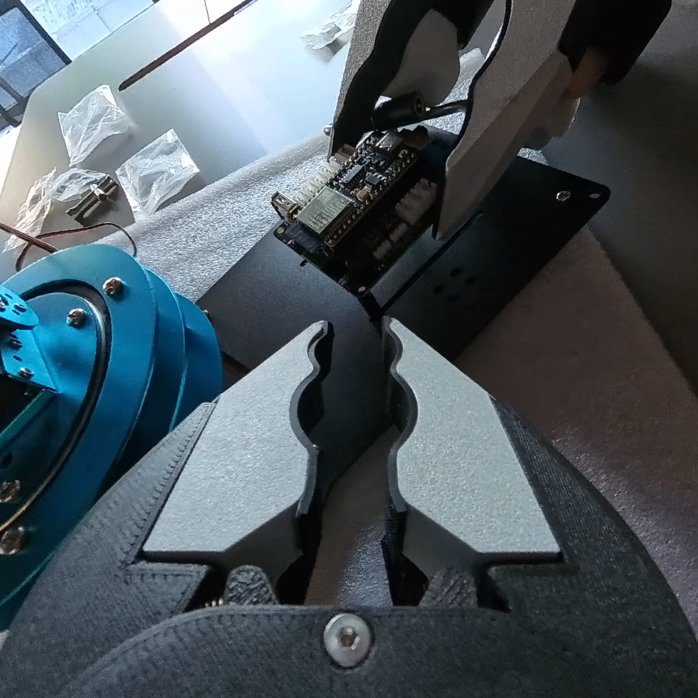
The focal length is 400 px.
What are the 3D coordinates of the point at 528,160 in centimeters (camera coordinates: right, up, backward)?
(7.8, 8.2, -17.5)

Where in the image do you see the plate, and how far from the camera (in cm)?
(503,254), 16.0 cm

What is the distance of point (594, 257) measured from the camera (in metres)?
0.155

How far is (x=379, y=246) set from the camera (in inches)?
6.12

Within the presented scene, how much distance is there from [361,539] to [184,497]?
8.6 centimetres

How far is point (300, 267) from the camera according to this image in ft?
0.662

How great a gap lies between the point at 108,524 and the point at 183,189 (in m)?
0.286

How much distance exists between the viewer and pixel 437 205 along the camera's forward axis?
0.152m

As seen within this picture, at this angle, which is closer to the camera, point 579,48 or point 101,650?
point 101,650

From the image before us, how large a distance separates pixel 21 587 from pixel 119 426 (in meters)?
0.039

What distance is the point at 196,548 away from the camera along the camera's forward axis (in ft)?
0.211

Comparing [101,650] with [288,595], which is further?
[288,595]

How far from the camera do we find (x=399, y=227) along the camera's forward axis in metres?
0.156

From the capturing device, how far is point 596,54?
0.134 metres

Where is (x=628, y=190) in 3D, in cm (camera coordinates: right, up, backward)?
(11.6, 6.5, -16.5)

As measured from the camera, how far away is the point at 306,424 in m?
0.104

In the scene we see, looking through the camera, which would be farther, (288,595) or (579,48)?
(288,595)

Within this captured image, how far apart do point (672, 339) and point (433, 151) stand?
109 mm
